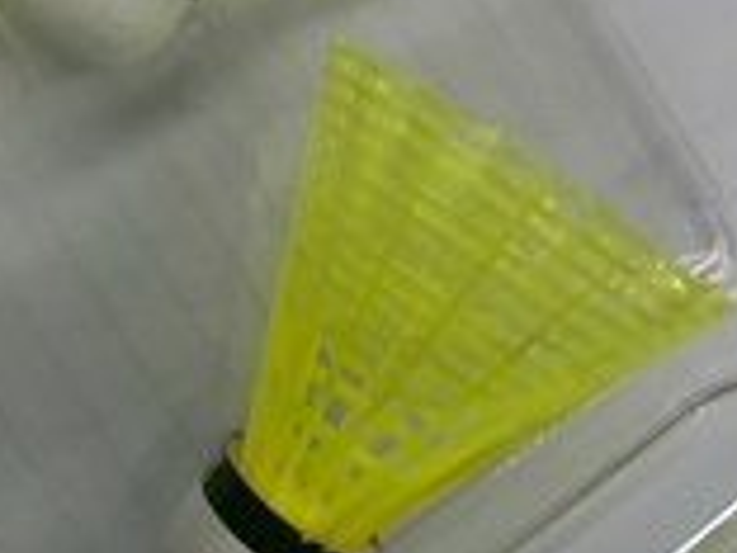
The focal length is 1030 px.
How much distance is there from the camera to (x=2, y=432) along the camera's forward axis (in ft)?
0.52

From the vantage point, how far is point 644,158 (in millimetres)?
188

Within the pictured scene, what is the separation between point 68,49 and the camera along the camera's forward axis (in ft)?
0.47

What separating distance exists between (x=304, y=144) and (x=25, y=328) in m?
0.05

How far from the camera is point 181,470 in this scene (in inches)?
6.52

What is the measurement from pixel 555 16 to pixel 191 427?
9.7 cm

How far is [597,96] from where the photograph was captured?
186 millimetres

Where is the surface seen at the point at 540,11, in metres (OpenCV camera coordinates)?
(0.032, -0.049, 0.184)

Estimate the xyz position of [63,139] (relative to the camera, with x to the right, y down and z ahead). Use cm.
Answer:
(-4.9, -2.2, 16.3)

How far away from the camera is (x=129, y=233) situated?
0.17m

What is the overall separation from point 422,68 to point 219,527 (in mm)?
85

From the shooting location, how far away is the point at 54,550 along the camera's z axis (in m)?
0.16

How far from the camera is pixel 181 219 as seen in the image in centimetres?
16.7

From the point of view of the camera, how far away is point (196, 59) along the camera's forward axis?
0.17 m

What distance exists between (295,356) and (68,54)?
5.4 cm

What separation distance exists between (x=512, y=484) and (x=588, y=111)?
68 mm

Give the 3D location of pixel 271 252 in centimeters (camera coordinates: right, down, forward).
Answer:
(-1.6, -0.4, 17.1)
